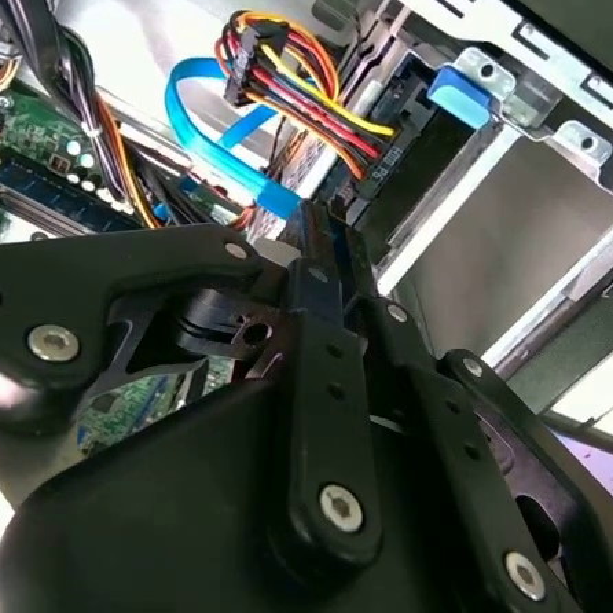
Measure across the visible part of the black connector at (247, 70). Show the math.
True span ~ 2.5 cm
Opposite edges: (231, 104), (273, 20)
Span in the image = sqrt((273 - 231)**2 + (104 - 20)**2) = 94 px
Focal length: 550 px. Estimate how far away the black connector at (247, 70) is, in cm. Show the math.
Distance from the camera = focal length * true span / span in the image = 550 * 2.5 / 94 = 14.6 cm
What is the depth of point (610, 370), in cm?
38.4
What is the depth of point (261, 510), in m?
0.07
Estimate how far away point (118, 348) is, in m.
0.10
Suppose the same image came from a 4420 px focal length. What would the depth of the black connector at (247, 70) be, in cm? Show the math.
Distance from the camera = focal length * true span / span in the image = 4420 * 2.5 / 94 = 117.6 cm
